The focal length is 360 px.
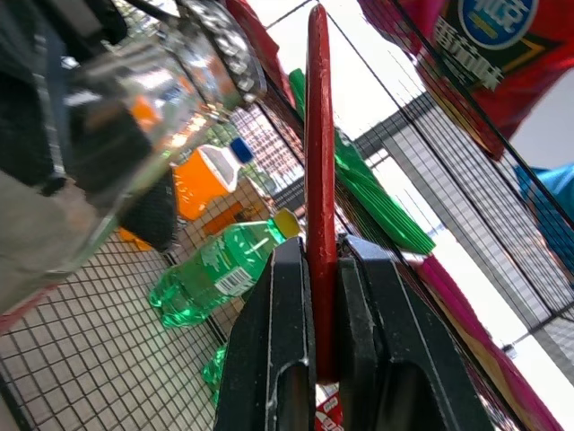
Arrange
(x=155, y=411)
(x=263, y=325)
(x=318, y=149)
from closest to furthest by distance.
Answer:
(x=263, y=325)
(x=318, y=149)
(x=155, y=411)

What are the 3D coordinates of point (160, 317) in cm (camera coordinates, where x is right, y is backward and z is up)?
(-11.3, -32.7, -9.5)

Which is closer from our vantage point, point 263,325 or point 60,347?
point 263,325

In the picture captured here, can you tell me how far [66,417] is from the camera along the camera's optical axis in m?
0.182

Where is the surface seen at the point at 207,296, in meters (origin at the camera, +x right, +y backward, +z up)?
(-0.069, -0.321, -0.074)

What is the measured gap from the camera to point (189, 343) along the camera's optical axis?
34.3 cm

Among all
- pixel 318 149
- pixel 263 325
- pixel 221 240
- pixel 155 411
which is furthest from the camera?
pixel 221 240

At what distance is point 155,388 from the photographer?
0.256 metres

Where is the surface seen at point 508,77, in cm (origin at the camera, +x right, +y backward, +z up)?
(15.8, -24.5, 9.6)

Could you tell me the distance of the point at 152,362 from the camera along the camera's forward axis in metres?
0.274

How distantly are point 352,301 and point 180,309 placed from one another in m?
0.285

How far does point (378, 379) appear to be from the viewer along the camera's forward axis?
0.061 m

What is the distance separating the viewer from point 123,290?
299mm

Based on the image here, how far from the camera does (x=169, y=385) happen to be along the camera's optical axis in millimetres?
274

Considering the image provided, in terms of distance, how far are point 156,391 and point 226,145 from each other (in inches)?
9.41

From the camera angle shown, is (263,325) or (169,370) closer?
(263,325)

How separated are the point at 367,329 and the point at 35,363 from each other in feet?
0.656

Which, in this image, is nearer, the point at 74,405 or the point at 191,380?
the point at 74,405

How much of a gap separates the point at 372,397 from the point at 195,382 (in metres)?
0.289

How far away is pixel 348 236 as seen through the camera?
89mm

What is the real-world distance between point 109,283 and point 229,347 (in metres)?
0.263

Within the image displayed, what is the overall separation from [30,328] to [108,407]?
6.6 cm

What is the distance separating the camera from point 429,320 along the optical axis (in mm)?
65
